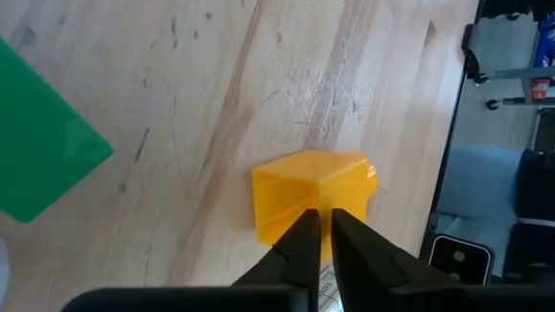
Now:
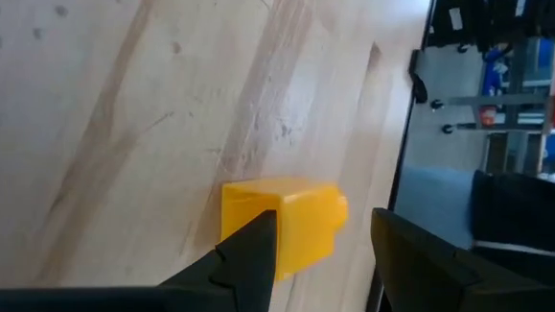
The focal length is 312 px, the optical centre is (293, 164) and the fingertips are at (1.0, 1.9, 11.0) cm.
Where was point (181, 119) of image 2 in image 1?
[282, 96]
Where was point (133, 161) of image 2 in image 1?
[251, 131]
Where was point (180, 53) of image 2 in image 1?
[281, 42]
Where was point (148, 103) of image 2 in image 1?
[260, 84]
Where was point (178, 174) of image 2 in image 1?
[280, 141]
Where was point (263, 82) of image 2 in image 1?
[339, 64]
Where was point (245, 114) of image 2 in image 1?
[326, 92]
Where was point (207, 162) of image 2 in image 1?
[299, 133]
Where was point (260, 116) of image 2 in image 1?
[336, 94]
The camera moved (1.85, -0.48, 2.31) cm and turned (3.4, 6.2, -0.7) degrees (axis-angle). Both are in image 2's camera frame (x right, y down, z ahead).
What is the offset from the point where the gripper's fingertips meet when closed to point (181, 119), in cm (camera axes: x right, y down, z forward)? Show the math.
Same point in image 1: (282, 96)
Lens distortion: small
With the camera's turn undone = (282, 96) rotated by (-3.4, -6.2, 0.7) degrees = (249, 114)
Shift in x = 249 - 181 = 68 px
Pixels from centre = 249 - 293 = -44 px
Depth = (focal length × move right - pixels from centre × move ahead) / shift = (312 × 1.85 - (-44) × 2.31) / 68 = (577.2 - (-101.64)) / 68 = 678.84 / 68 = 10.0 cm
Right of the camera = (x - centre x) × depth / focal length = (181 - 293) × 10.0 / 312 = -3.6 cm
Down from the camera = (y - centre y) × depth / focal length = (119 - 164) × 10.0 / 312 = -1.4 cm
Offset = (right, down, depth) - fingertips = (-3.6, -1.4, 10.0) - (1.0, 1.9, 11.0) = (-4.6, -3.3, -1.0) cm
Between the fingers? no
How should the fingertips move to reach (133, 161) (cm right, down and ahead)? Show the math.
Same point in image 1: (251, 131)
Lens distortion: small
With the camera's turn undone = (251, 131) rotated by (-3.4, -6.2, 0.7) degrees = (217, 148)
Shift in x = 217 - 133 = 84 px
Pixels from centre = 217 - 293 = -76 px
Depth = (focal length × move right - pixels from centre × move ahead) / shift = (312 × 1.85 - (-76) × 2.31) / 84 = (577.2 - (-175.56)) / 84 = 752.76 / 84 = 9.0 cm
Right of the camera = (x - centre x) × depth / focal length = (133 - 293) × 9.0 / 312 = -4.6 cm
Down from the camera = (y - centre y) × depth / focal length = (161 - 164) × 9.0 / 312 = -0.1 cm
Offset = (right, down, depth) - fingertips = (-4.6, -0.1, 9.0) - (1.0, 1.9, 11.0) = (-5.6, -2.0, -2.0) cm
Between the fingers? no
